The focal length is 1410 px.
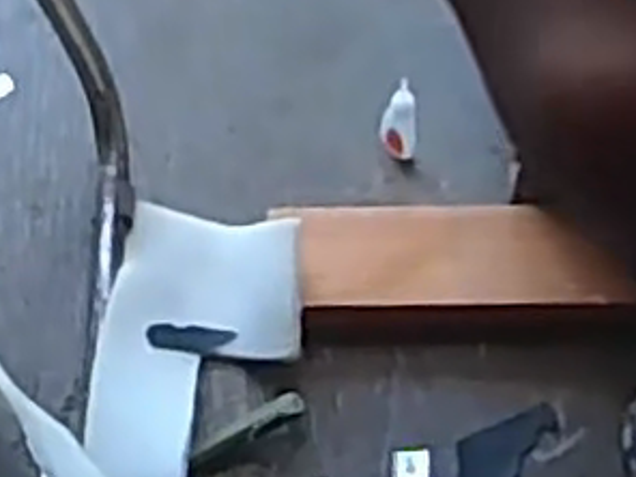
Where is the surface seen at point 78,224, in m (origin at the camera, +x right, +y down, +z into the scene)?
(-0.166, -0.011, 0.974)

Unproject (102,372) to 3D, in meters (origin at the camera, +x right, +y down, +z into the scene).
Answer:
(-0.132, 0.082, 0.860)

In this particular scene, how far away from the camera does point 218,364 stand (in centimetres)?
92.7

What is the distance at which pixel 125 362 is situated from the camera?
2.859 feet

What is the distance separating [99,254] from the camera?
0.944m

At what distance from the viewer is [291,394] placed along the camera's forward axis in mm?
906

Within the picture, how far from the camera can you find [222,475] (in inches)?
35.33

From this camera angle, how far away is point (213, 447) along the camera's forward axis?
890mm

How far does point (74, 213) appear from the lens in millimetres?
980

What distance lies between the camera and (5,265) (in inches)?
37.48

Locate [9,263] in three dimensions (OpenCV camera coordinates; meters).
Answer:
(-0.211, 0.016, 0.954)

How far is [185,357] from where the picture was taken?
35.50 inches
